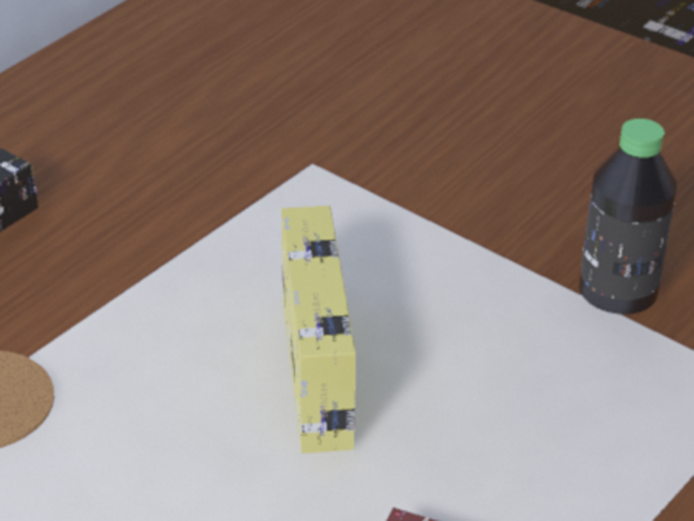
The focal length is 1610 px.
Operator: From where this photo was taken, how far away is the bottle at column 628, row 223, in millimetres? Number only.
Robot: 1181
Operator: is the camera less than 590 millimetres away from point column 51, row 95
Return a boolean.
Robot: False
Operator: Pick the nearer of point column 299, row 297 and point column 679, row 166.
Robot: point column 299, row 297
